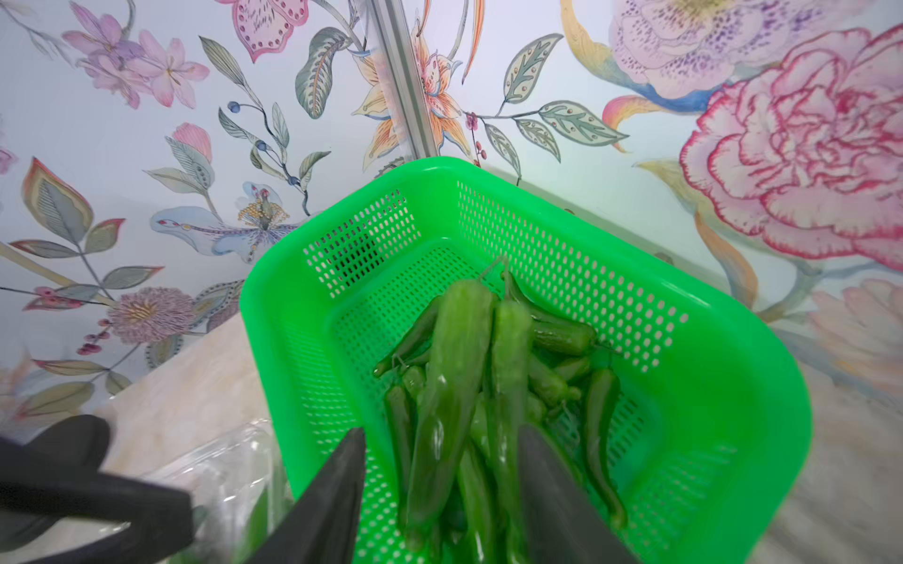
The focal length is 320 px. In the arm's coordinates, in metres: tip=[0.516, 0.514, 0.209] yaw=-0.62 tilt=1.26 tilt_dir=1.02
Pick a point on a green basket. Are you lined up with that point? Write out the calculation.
Green basket: at (710, 433)
Going straight down, the gripper lands at: (486, 524)
Error right in the image ≈ 0.143 m
Error up in the image ≈ 0.043 m
Image right, in the arm's axes = (cos(yaw), sin(yaw)) = (cos(-0.62), sin(-0.62)) = (0.814, -0.581)
Image up, in the arm's axes = (-sin(yaw), cos(yaw)) = (0.581, 0.814)
Move = error right × image right + error up × image up = 0.143 × (0.814, -0.581) + 0.043 × (0.581, 0.814) = (0.141, -0.048) m
Target = tip + move = (0.516, 0.514) + (0.141, -0.048) = (0.657, 0.466) m
Length of the move = √(0.141² + (-0.048)²) = 0.149 m
Lined up (within 0.02 m)? 0.149 ≥ 0.02, so no
